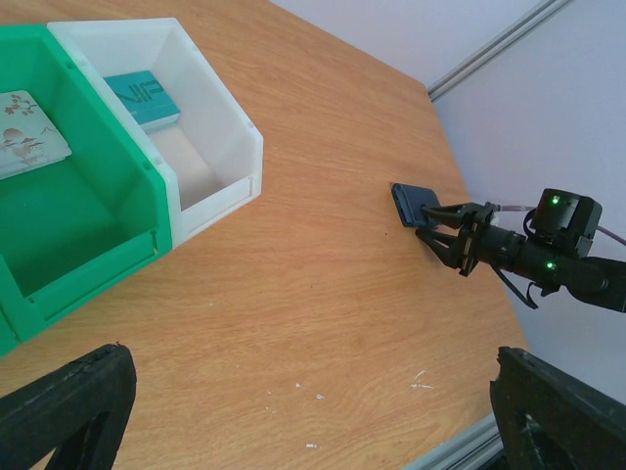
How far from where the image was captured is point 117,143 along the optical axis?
0.272 m

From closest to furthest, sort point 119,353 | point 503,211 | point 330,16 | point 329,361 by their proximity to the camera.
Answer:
point 119,353
point 329,361
point 330,16
point 503,211

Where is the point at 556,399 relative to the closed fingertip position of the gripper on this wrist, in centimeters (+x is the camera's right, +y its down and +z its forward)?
(4.4, -0.3, -2.6)

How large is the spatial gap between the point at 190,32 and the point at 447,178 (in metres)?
0.561

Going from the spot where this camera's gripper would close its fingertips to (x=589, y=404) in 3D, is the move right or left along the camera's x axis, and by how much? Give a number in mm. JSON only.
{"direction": "right", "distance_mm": 47}

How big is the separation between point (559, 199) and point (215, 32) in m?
0.491

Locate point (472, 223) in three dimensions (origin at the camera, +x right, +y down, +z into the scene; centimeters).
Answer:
(23.7, -1.2, 55.4)

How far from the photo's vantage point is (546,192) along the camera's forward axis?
19.16 inches

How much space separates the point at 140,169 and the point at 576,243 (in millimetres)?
486

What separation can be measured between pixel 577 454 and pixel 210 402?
301mm

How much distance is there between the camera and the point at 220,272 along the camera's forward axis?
1.215 feet

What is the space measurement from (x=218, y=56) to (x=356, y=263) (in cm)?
32.3

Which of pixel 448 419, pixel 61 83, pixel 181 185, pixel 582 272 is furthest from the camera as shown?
pixel 448 419

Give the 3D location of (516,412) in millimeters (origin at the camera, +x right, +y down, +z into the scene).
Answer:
(45, 39, 82)

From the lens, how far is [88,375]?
77 millimetres

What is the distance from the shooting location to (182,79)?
0.374 m

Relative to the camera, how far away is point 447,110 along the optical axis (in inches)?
36.89

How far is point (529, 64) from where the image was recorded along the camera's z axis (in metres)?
0.802

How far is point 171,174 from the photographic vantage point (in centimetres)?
28.1

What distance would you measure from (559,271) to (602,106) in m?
0.436

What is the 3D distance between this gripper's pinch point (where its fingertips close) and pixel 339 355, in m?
0.347

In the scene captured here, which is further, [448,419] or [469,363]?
[469,363]

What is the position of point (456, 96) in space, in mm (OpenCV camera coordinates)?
(354, -328, 922)

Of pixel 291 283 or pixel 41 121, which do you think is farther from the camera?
pixel 291 283

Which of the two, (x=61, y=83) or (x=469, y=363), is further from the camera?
(x=469, y=363)

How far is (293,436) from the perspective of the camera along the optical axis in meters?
0.352

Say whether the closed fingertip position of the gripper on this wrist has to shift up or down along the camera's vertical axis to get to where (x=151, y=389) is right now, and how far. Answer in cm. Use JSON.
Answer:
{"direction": "down", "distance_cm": 8.7}
